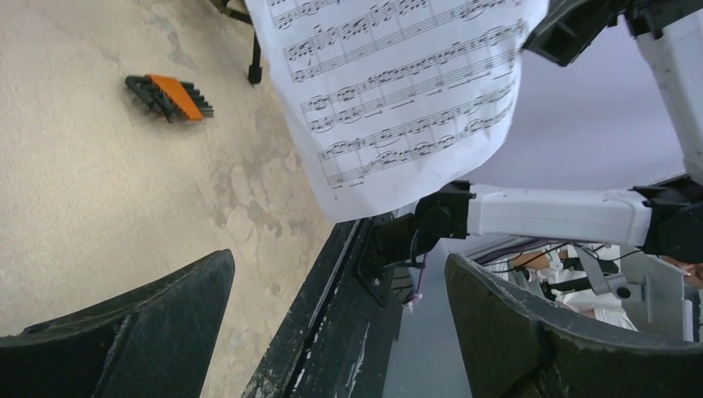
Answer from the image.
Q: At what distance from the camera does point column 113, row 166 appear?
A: Close to 24 cm.
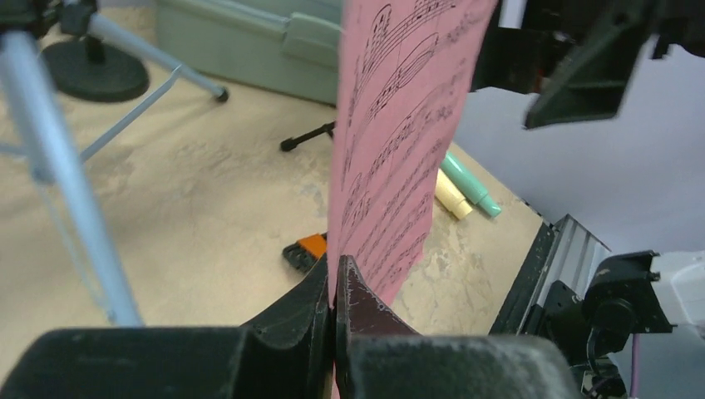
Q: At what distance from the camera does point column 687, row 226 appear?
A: Close to 57 cm.
